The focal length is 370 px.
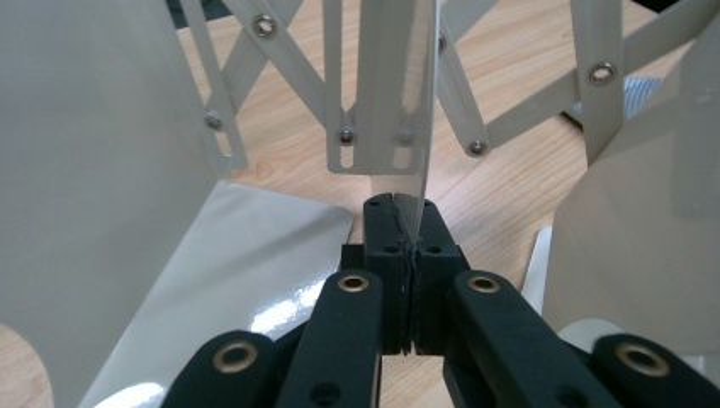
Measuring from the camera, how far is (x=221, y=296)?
180 millimetres

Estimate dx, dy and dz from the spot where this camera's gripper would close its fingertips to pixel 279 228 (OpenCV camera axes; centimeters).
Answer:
(-5.5, 0.6, 9.0)

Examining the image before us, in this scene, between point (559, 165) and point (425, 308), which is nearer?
point (425, 308)

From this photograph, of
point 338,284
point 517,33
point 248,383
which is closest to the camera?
point 248,383

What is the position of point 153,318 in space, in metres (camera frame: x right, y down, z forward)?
(-0.097, 0.054, 0.172)

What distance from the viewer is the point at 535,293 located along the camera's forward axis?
190 millimetres

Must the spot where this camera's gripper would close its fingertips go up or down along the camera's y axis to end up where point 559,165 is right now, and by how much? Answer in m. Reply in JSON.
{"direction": "up", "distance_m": 0.033}

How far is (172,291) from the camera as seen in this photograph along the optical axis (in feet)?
0.591

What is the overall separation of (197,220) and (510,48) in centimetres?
28.6

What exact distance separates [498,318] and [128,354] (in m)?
0.169

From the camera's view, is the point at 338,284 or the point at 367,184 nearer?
the point at 338,284

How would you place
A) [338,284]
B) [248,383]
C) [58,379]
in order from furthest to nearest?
1. [58,379]
2. [338,284]
3. [248,383]

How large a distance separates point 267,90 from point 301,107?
0.031m

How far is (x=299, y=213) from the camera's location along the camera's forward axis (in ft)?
0.690

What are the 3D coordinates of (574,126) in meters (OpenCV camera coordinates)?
(0.154, -0.056, 0.265)

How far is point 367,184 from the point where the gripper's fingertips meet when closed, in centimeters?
11.3

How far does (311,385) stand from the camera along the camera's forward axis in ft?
0.162

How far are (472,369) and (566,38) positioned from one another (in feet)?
1.180

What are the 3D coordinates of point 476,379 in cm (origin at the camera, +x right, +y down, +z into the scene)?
(2.2, 3.3, 7.0)

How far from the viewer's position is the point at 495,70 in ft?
0.979

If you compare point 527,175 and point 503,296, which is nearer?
point 503,296

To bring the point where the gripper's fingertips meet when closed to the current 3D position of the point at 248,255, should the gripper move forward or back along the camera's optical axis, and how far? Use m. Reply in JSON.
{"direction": "forward", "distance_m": 0.080}

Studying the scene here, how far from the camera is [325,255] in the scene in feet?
0.643

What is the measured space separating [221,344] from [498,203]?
0.194 meters

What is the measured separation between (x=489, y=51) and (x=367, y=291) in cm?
30.3

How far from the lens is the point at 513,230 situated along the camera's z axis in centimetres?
21.1

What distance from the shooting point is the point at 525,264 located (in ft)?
0.653
